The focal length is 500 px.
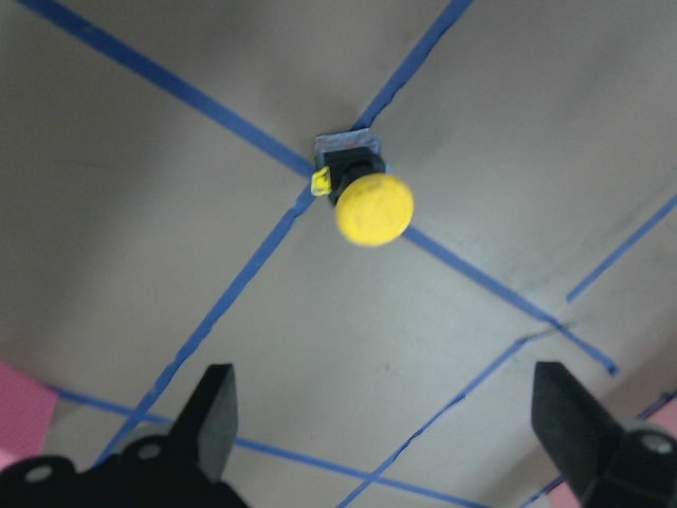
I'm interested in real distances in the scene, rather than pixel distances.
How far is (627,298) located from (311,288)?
285 mm

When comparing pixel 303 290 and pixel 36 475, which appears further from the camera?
pixel 303 290

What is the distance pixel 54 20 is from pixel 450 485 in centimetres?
54.1

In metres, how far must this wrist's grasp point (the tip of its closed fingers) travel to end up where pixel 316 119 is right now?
0.171

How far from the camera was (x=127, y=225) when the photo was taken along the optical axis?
0.966ft

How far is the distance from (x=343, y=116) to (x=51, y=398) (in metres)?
0.280

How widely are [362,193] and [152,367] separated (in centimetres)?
22.6

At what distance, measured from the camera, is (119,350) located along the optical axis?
1.131 feet

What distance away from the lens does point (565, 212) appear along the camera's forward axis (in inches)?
14.28

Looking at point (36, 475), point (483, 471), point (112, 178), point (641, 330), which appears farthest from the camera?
point (483, 471)

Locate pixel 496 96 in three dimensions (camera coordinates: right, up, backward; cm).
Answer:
(9.0, 9.4, -30.0)

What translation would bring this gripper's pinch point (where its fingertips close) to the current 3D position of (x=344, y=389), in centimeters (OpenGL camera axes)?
(-1.4, -7.8, -25.9)

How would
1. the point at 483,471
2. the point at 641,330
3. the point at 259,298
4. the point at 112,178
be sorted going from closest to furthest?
the point at 112,178 < the point at 259,298 < the point at 641,330 < the point at 483,471

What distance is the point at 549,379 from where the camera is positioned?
13.2cm

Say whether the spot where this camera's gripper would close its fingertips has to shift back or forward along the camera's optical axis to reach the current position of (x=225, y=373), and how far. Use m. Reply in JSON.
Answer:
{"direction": "back", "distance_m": 0.024}

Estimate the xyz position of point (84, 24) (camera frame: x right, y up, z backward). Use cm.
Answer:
(-12.4, 10.8, -23.3)

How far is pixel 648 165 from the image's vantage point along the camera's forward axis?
35.5 cm

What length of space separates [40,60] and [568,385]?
264 millimetres

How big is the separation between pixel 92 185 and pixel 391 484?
413 mm

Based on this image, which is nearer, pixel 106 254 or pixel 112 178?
pixel 112 178

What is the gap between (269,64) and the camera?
26.1 centimetres

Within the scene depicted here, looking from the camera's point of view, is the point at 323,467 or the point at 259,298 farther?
the point at 323,467

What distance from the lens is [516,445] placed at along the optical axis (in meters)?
0.528

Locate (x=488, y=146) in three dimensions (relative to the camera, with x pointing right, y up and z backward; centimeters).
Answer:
(9.1, 6.8, -31.8)

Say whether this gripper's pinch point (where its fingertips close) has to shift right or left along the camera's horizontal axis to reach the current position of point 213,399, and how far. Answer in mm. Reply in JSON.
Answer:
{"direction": "left", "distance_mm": 44}

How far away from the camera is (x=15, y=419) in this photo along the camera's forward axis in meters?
0.312

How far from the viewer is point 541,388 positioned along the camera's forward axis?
0.450 ft
